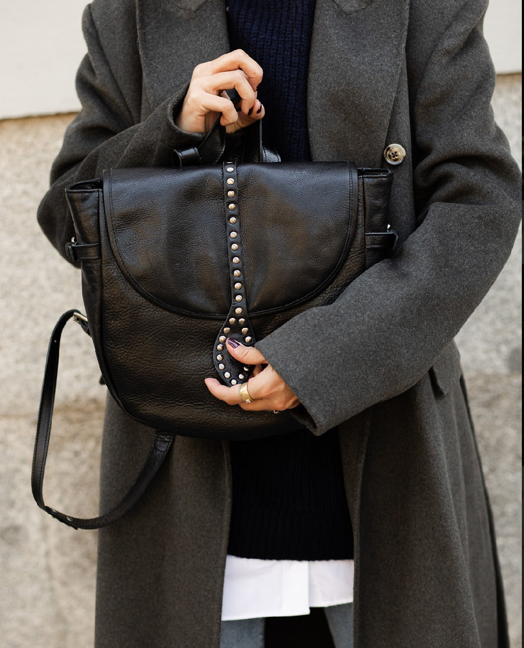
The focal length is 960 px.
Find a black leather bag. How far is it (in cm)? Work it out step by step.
Pixel: (207, 284)
Opposite edges: (33, 472), (347, 161)
Size in the image = √((347 - 33)² + (472 - 161)²) = 442 px
Real size ≈ 43.1 cm
Distance from the camera = focal length · real size / size in the image = 960 · 43.1 / 442 = 93.6 cm
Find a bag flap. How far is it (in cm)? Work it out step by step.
Pixel: (198, 243)
Opposite edges: (109, 237), (354, 228)
Size in the image = √((354 - 109)² + (237 - 228)²) = 245 px
Real size ≈ 23.8 cm
Distance from the camera = focal length · real size / size in the image = 960 · 23.8 / 245 = 93.3 cm
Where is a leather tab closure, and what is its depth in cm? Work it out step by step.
Pixel: (238, 288)
Opposite edges: (232, 162), (234, 383)
Size in the image = √((234 - 232)² + (383 - 162)²) = 221 px
Real size ≈ 21.6 cm
Distance from the camera = focal length · real size / size in the image = 960 · 21.6 / 221 = 93.8 cm
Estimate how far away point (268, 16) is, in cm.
106.8
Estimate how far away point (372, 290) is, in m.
0.92
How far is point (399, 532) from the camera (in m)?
1.05
